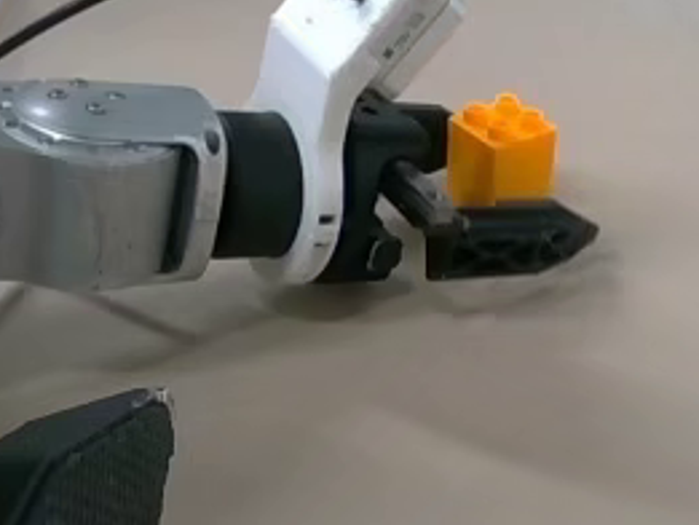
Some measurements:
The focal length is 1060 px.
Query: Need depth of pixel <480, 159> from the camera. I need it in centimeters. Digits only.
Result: 40.8
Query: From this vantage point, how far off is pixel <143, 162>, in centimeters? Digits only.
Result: 29.7
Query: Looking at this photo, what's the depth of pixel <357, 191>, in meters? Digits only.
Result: 0.347
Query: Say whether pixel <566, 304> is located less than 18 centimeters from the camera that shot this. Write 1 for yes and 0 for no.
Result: 0
